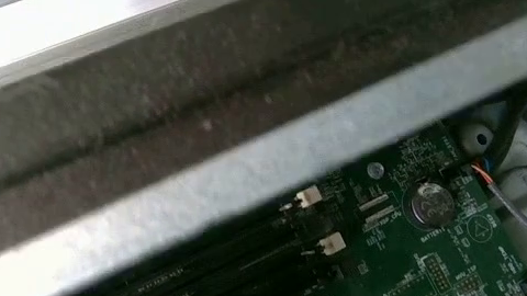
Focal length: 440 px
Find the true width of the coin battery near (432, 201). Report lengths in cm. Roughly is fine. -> Roughly 2 cm.
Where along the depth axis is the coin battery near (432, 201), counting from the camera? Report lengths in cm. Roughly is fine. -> It's roughly 19 cm from the lens.
